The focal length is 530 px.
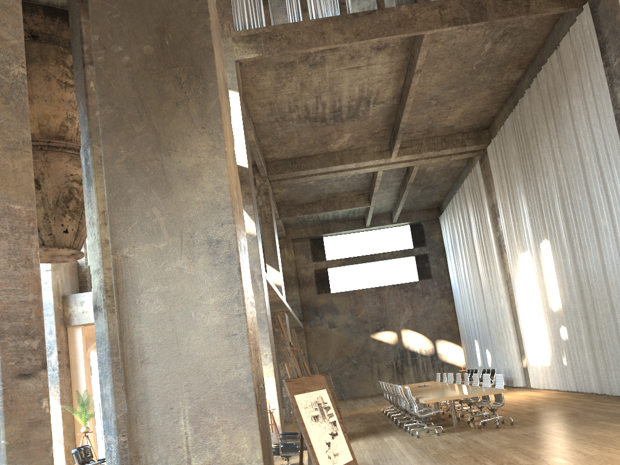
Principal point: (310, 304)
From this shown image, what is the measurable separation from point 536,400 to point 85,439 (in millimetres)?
11542

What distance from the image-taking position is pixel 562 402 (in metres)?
13.4

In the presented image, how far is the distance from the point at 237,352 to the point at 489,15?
36.8 ft

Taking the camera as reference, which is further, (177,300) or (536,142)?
(536,142)

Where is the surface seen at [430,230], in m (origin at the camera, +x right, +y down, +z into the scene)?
(6.43, -3.93, 28.46)

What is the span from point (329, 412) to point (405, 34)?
10329mm

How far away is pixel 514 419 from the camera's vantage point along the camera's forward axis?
37.6 feet

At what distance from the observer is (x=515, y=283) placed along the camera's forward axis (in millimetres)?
18149

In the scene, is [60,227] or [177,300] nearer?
[177,300]

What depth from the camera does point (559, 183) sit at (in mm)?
14007

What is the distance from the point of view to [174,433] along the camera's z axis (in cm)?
433

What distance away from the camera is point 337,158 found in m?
19.3

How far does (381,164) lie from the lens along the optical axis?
19.9 meters

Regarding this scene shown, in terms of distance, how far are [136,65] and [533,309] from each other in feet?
49.6

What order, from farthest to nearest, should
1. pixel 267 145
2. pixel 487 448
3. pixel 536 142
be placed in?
1. pixel 267 145
2. pixel 536 142
3. pixel 487 448

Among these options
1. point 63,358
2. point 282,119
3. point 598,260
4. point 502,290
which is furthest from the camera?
point 502,290

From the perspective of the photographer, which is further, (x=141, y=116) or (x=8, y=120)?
(x=141, y=116)

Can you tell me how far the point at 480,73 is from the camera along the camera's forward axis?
600 inches

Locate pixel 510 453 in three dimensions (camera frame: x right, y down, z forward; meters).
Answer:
(2.97, 2.20, 7.88)

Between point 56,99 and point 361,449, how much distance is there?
300 inches

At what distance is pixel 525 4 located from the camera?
1194cm

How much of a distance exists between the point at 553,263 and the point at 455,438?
7.60 metres

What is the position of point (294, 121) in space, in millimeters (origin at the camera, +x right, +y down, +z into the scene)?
(-482, -5711, 16600)
